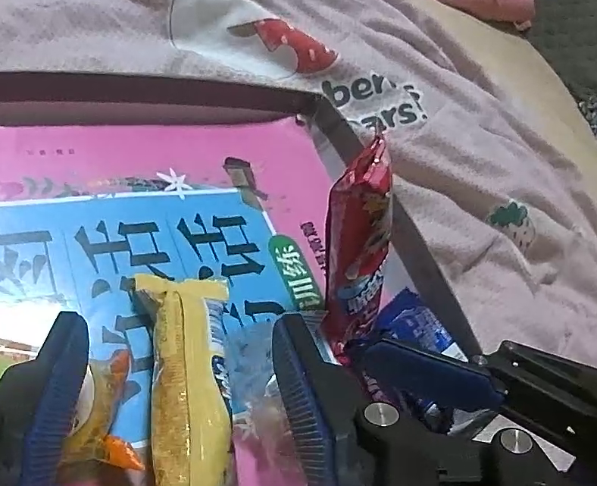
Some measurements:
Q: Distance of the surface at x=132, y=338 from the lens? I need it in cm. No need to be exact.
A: 17
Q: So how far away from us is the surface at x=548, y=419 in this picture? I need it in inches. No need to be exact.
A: 6
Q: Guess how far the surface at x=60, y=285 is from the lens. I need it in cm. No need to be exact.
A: 17
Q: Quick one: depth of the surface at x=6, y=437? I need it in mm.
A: 67
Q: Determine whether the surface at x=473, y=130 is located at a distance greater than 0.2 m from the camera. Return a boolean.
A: True
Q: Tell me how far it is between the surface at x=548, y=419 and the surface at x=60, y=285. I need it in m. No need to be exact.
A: 0.20
